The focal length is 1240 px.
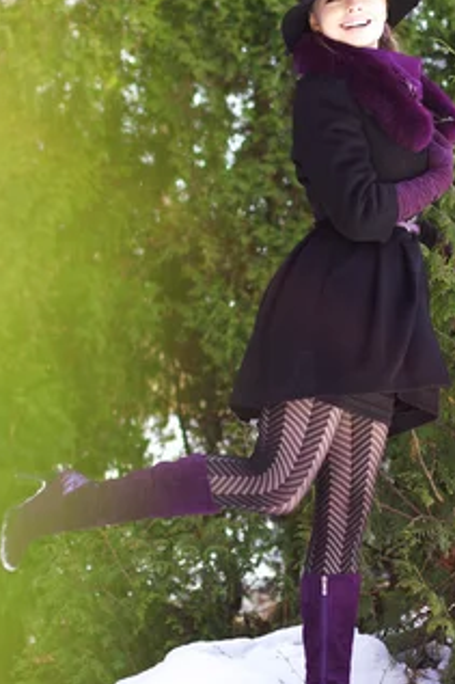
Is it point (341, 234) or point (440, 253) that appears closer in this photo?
point (341, 234)

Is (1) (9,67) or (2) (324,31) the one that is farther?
(1) (9,67)

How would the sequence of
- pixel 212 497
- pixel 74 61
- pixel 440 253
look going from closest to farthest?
1. pixel 212 497
2. pixel 440 253
3. pixel 74 61

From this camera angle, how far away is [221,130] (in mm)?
4348

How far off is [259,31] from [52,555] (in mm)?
1959

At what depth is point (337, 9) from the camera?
277 cm

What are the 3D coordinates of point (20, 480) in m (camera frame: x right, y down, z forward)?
(-0.72, 0.48, 4.34)

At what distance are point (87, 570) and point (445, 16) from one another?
229cm

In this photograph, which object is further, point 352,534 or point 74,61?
point 74,61

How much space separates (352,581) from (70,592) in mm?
1631

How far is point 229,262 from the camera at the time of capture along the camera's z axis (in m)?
4.41

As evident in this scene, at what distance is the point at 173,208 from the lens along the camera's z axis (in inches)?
176

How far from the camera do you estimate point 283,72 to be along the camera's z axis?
4.23 m

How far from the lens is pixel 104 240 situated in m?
4.46

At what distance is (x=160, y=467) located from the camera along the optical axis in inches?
109

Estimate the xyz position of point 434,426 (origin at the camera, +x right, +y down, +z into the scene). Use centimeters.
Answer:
(56, 23, 336)

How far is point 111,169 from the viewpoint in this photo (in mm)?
4448

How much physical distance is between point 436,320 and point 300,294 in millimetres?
609

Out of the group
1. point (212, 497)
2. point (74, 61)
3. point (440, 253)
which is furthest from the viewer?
point (74, 61)

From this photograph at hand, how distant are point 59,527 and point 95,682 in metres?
1.52

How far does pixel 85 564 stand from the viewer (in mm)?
4291

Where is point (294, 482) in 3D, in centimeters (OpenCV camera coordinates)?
(15, 31, 275)

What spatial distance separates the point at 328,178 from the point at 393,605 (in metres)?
1.47
